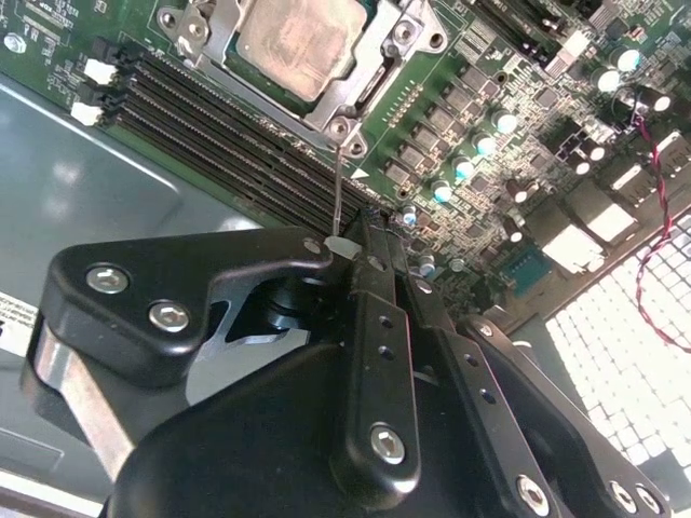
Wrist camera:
the dark-grey metal cpu cover at column 373, row 59 distance from viewpoint: 17.2cm.
range to the small pale silver-grey square cpu at column 297, row 37: 16.7cm.
pixel column 526, row 66 depth: 17.6cm.
